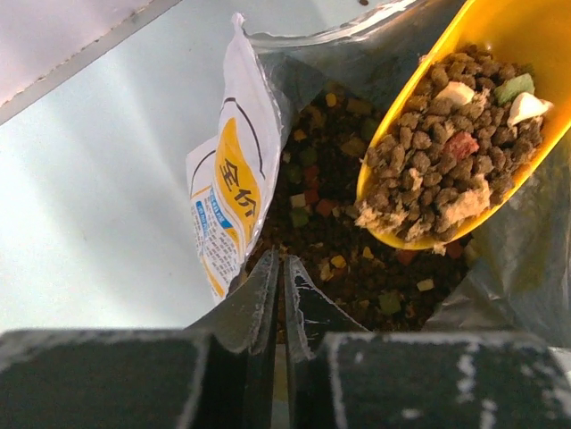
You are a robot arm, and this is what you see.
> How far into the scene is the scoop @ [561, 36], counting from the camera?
roughly 14.7 cm
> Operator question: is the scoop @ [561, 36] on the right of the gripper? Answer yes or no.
yes
